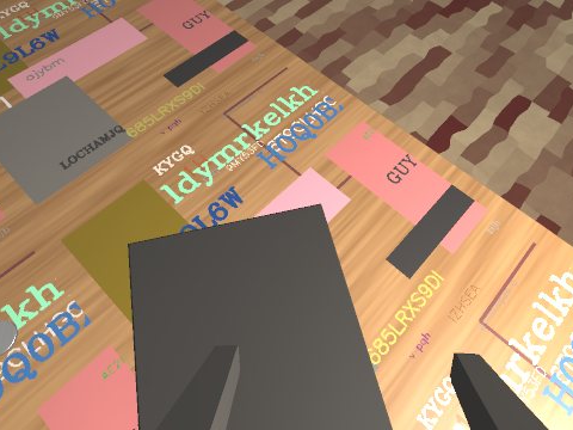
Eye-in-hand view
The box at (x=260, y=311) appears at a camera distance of 14.8 centimetres.
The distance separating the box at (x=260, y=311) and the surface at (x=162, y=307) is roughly 3.8 centimetres.
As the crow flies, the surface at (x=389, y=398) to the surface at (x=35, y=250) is 22.4 centimetres.
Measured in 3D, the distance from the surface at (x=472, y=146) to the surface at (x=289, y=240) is 125.4 centimetres.
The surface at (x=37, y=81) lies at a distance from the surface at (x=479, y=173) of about 119.4 centimetres.
